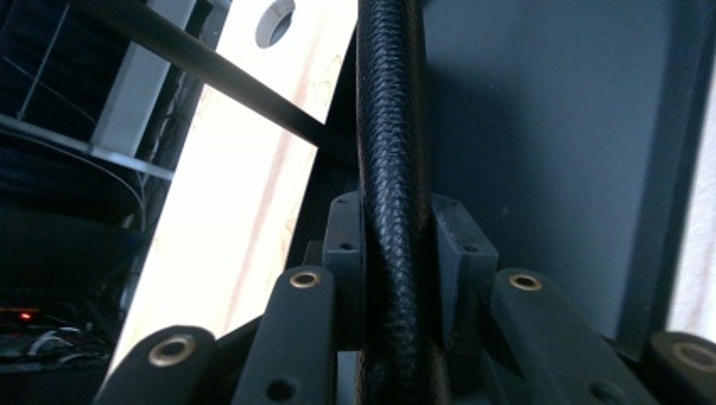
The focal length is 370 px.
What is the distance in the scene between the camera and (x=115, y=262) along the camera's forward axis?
130.5 cm

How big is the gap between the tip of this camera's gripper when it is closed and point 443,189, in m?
0.082

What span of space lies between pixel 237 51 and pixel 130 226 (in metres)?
1.459

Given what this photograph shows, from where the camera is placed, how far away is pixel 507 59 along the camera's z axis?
0.607ft

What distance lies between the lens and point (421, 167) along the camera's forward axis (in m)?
0.098

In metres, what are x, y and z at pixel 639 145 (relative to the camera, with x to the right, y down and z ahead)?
(0.111, -0.022, 0.143)

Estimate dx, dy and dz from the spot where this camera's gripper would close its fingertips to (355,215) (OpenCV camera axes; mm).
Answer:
(-11, -3, -18)

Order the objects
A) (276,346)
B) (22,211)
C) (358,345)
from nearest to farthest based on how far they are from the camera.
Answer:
(276,346) → (358,345) → (22,211)

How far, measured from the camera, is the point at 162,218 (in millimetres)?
334

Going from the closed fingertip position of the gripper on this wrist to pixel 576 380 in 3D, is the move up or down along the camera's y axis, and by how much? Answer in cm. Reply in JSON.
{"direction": "down", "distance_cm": 1.7}

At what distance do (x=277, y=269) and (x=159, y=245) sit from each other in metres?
0.155

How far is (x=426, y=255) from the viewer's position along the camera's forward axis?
9.0 centimetres

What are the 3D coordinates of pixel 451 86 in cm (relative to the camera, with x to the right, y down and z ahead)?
(5.2, -6.3, 19.9)

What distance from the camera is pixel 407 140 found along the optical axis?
9.8cm

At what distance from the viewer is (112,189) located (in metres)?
1.420

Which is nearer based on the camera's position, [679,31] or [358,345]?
[358,345]

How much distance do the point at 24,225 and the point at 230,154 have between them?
1139 millimetres

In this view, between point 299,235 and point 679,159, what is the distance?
0.163 metres

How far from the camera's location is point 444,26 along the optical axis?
212mm

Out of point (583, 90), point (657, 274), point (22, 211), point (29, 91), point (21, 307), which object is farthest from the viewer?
point (21, 307)

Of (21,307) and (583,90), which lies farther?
(21,307)

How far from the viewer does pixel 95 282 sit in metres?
1.362

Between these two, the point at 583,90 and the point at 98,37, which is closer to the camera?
the point at 583,90

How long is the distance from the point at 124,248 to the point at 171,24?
138.1 centimetres

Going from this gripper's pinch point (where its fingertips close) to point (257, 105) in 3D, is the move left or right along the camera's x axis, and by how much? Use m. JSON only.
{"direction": "left", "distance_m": 0.052}

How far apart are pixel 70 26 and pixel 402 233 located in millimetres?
1499

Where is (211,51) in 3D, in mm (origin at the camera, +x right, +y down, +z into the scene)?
(-53, -55, 133)
